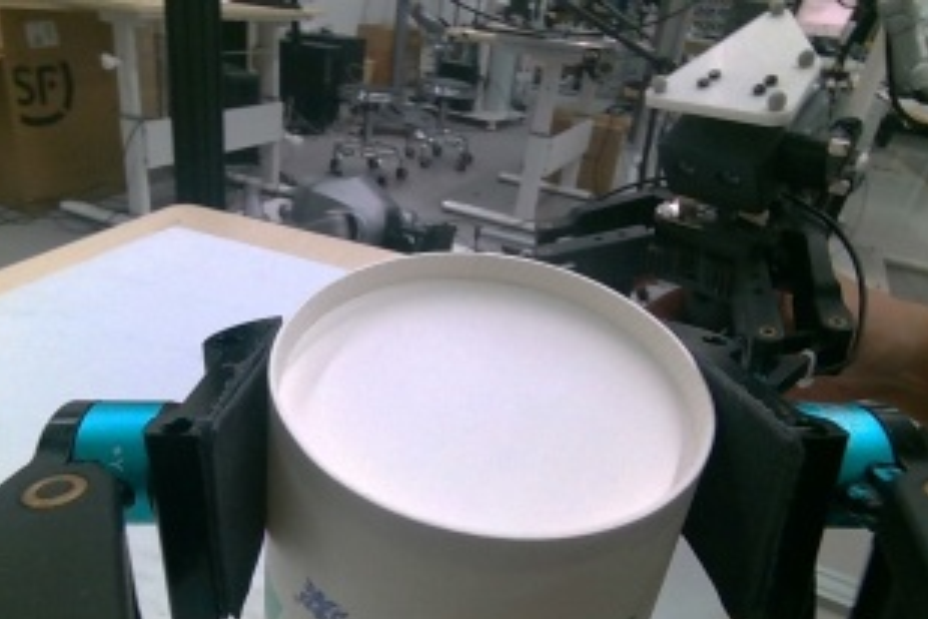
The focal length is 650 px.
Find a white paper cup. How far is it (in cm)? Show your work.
Location: (497, 416)
Edges: (271, 488), (692, 488)
Size in the image = 692 − 271 = 421 px
Real size ≈ 5.0 cm
Distance from the camera = focal length × real size ÷ size in the image = 650 × 5.0 ÷ 421 = 7.7 cm
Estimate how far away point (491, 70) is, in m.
4.22
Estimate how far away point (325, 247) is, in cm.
66.5
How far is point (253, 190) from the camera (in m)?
2.57
